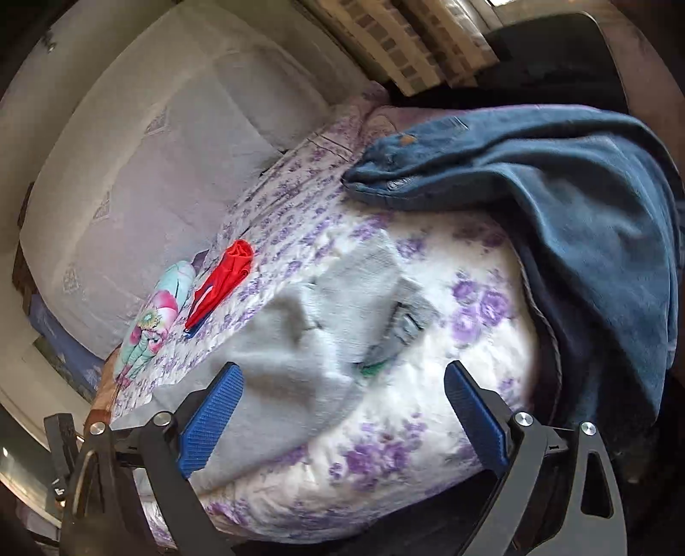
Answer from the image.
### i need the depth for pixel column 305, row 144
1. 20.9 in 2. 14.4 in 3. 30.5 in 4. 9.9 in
3.

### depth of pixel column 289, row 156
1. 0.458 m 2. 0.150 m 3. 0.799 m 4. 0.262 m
3.

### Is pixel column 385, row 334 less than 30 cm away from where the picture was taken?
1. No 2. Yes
2.

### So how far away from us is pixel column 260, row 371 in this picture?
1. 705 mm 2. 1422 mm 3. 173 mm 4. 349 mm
3.

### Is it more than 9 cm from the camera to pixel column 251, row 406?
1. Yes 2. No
1.

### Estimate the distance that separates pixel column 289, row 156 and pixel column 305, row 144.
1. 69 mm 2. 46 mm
1.

